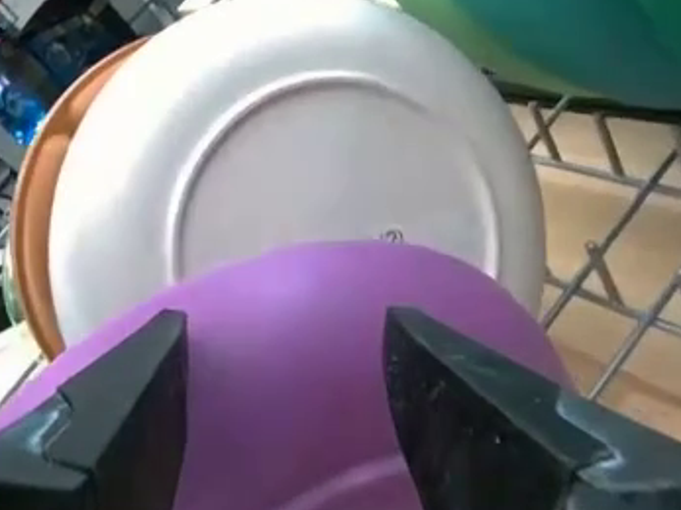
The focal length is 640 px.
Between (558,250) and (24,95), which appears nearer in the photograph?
(558,250)

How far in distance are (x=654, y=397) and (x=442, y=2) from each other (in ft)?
0.611

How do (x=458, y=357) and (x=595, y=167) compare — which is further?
(x=595, y=167)

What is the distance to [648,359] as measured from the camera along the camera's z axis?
303mm

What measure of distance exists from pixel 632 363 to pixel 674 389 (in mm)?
19

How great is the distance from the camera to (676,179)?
0.347m

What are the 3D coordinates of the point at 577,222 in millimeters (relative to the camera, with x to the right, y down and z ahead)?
(123, -18, 360)

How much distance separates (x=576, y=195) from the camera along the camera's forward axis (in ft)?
1.215

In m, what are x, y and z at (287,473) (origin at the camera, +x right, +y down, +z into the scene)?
(-0.010, 0.039, 0.114)

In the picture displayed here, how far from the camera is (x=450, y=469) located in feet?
0.278

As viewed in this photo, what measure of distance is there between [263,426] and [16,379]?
1.409ft

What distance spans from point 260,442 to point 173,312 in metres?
0.030

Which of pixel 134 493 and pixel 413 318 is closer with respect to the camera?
pixel 134 493

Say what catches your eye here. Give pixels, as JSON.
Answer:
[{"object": "orange plate", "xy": [38, 173]}, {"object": "white plate", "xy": [289, 153]}]

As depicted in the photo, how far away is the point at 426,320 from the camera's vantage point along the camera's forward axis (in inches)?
4.01

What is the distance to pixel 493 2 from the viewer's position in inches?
9.34

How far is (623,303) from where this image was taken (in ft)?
1.055

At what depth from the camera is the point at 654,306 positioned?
299 mm
